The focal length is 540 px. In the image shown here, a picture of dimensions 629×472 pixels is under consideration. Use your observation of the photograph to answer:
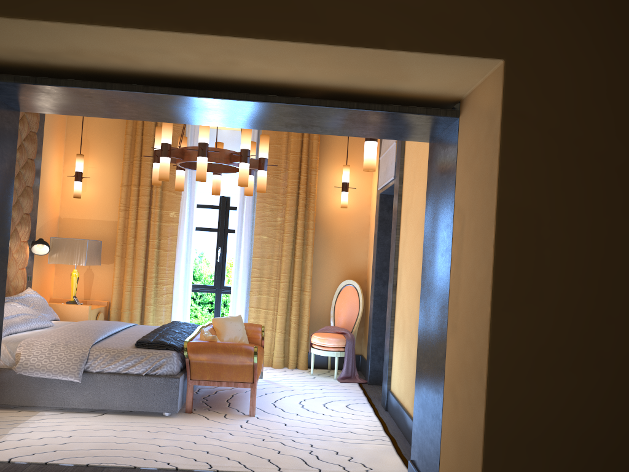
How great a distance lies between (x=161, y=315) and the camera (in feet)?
22.0

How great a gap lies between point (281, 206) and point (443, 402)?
4420 mm

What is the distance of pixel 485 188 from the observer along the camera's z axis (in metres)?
2.31

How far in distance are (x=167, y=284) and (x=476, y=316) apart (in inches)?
199

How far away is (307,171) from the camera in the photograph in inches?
268

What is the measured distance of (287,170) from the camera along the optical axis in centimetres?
681

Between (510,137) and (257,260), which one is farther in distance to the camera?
(257,260)

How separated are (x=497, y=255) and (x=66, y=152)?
614 cm

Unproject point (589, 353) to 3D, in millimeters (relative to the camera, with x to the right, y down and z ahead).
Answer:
(1105, 423, 2184)

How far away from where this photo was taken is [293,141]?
22.1 ft

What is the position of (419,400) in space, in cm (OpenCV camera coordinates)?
(61, 89, 316)

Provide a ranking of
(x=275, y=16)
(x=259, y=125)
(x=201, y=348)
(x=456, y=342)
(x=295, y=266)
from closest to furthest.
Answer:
(x=275, y=16), (x=456, y=342), (x=259, y=125), (x=201, y=348), (x=295, y=266)

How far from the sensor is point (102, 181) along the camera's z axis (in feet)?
22.4

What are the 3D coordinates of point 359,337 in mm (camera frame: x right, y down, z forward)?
(576, 1143, 6949)

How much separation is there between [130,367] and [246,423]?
3.39 feet

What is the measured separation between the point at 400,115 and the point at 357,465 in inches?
90.0

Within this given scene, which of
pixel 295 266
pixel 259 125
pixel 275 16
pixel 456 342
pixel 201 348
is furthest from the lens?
pixel 295 266

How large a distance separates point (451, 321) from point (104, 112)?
2222 mm

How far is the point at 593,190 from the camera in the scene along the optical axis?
2.20 meters

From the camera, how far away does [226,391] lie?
5.39m

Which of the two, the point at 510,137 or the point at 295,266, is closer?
the point at 510,137

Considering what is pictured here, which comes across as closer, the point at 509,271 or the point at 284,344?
the point at 509,271

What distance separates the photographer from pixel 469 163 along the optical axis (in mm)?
2544
